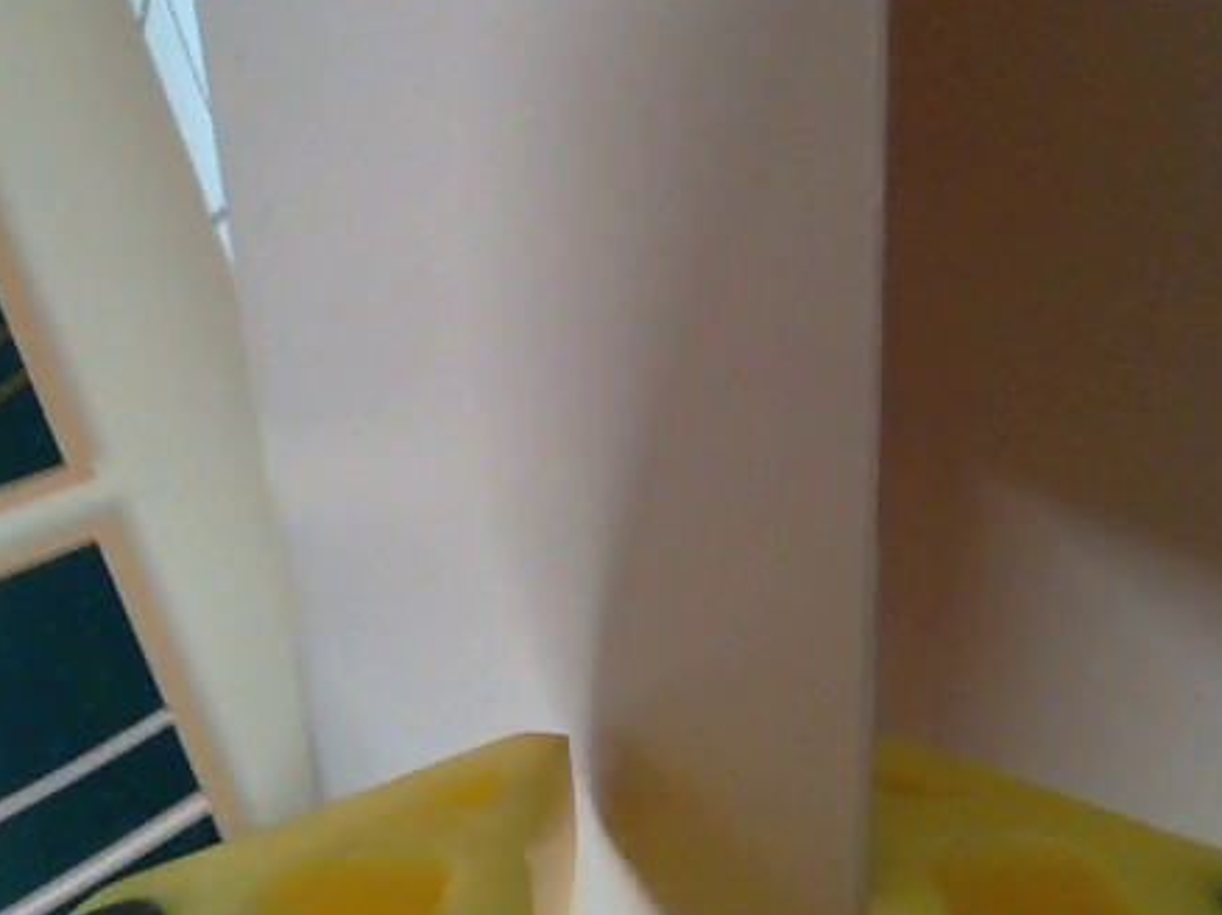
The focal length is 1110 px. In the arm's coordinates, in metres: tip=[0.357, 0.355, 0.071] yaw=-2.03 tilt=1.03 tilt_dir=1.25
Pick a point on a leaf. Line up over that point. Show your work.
Leaf: at (743, 397)
Going straight down, the gripper lands at: (682, 786)
Gap right in the image ≈ 0.002 m
Gap up in the image ≈ 0.040 m
Image right, in the arm's axes = (cos(yaw), sin(yaw)) = (cos(-2.03), sin(-2.03)) = (-0.443, -0.896)
Image up, in the arm's axes = (-sin(yaw), cos(yaw)) = (0.896, -0.443)
Move = gap right × image right + gap up × image up = 0.002 × (-0.443, -0.896) + 0.040 × (0.896, -0.443) = (0.035, -0.020) m
Target = tip + move = (0.357, 0.355) + (0.035, -0.020) = (0.392, 0.335) m
Distance to move = √(0.035² + (-0.020)²) = 0.040 m
Already lined up (within 0.02 m)? 0.040 ≥ 0.02, so no
